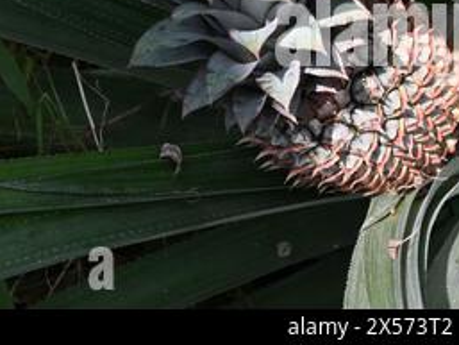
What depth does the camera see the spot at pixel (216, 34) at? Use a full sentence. Looking through the camera, the spot at pixel (216, 34) is about 100.5cm away.
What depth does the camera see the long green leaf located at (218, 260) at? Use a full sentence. Looking through the camera, the long green leaf located at (218, 260) is about 114.7cm away.
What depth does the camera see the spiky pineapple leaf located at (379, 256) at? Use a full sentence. Looking through the camera, the spiky pineapple leaf located at (379, 256) is about 102.6cm away.
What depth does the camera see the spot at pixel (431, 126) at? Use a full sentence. Looking through the camera, the spot at pixel (431, 126) is about 106.1cm away.
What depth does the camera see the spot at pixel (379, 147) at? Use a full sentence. Looking through the camera, the spot at pixel (379, 147) is about 105.3cm away.
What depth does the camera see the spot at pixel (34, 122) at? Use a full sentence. Looking through the camera, the spot at pixel (34, 122) is about 118.0cm away.
